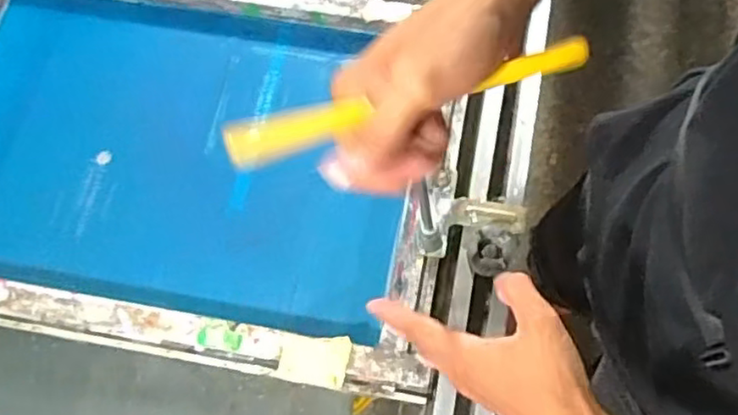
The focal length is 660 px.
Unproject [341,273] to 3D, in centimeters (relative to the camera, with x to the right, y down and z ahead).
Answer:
(-2.4, 6.2, 61.6)

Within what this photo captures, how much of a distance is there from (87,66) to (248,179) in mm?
210

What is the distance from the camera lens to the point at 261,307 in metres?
0.607

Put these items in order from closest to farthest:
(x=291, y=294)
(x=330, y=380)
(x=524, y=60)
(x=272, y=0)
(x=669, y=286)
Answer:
1. (x=524, y=60)
2. (x=669, y=286)
3. (x=330, y=380)
4. (x=291, y=294)
5. (x=272, y=0)

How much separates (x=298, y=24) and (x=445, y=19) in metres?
0.418

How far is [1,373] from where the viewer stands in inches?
23.92

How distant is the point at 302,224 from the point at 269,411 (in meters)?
0.174

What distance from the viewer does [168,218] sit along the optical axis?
647mm

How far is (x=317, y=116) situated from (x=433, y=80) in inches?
2.43

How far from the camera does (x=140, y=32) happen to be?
70.5 cm

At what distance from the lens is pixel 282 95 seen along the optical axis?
66.6 centimetres

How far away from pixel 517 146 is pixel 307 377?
0.900 feet

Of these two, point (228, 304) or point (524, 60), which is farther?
point (228, 304)

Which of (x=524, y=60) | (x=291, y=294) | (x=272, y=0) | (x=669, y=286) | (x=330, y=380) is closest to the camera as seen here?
(x=524, y=60)

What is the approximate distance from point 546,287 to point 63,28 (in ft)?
2.151

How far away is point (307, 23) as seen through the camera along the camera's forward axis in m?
0.691

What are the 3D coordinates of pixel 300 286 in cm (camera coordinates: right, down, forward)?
(-6.2, 7.3, 61.3)

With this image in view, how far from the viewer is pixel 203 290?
2.024 feet

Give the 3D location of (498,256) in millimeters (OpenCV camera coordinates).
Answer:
(111, 42, 555)

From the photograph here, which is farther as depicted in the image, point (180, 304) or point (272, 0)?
point (272, 0)

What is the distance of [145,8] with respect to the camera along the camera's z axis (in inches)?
28.24

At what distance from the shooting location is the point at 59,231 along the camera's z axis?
0.647 m
